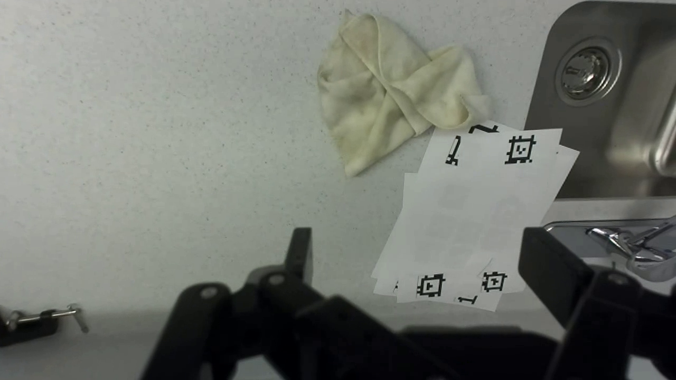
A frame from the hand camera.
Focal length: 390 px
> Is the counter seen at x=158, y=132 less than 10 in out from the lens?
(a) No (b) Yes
a
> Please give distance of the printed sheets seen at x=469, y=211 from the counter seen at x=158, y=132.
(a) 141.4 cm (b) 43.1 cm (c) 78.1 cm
b
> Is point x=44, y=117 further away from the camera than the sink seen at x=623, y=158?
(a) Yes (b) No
b
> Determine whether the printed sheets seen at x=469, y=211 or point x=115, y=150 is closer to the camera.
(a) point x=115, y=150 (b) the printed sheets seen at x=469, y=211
a
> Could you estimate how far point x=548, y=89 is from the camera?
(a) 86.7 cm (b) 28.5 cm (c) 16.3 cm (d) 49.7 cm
d
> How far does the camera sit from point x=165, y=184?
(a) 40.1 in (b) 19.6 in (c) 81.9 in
b
